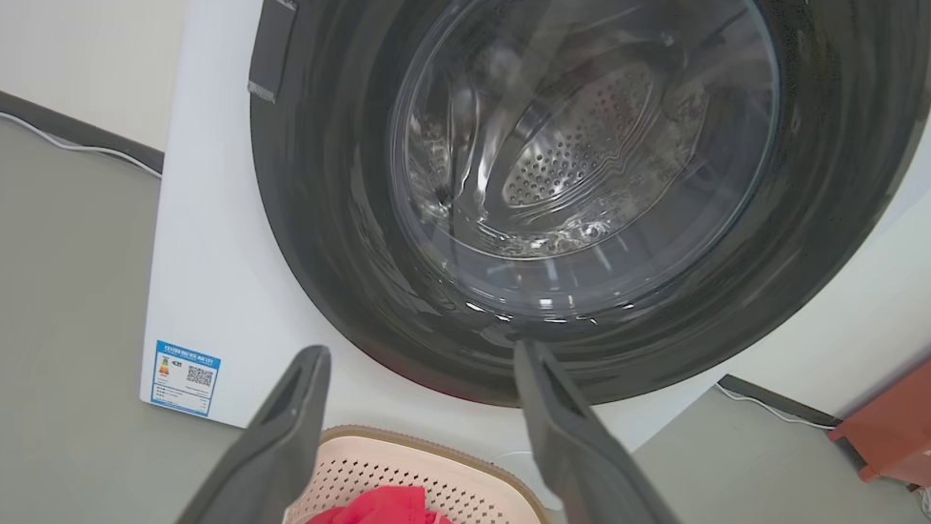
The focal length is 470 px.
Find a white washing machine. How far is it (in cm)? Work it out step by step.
Location: (505, 110)
Edge pixels: (157, 223), (890, 223)
Size in pixels = 890 - 157 = 733 px
Real size ≈ 65.9 cm
Distance = focal length × real size / size in pixels = 470 × 65.9 / 733 = 42.3 cm
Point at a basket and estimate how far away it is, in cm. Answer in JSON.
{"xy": [369, 457], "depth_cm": 53.1}
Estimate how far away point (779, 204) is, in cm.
43.4
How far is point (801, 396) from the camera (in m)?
1.342
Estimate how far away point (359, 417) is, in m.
0.566
